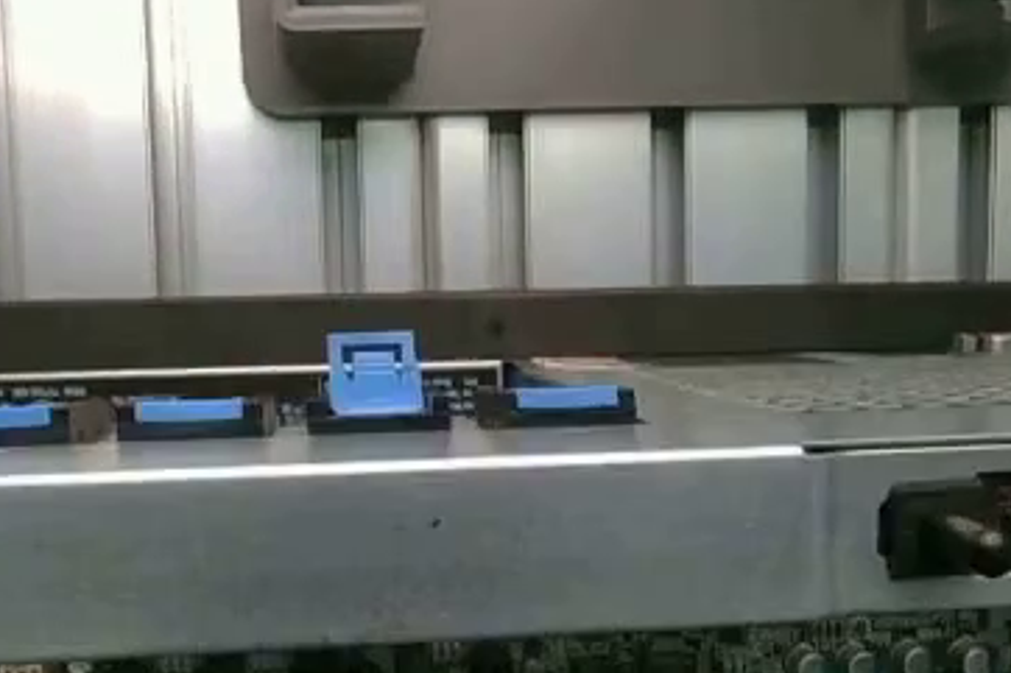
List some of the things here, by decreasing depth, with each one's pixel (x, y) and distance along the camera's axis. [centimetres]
- blue plastic latch: [370, 372], 13.4 cm
- blue plastic latch: [534, 397], 12.2 cm
- blue plastic latch: [146, 411], 11.8 cm

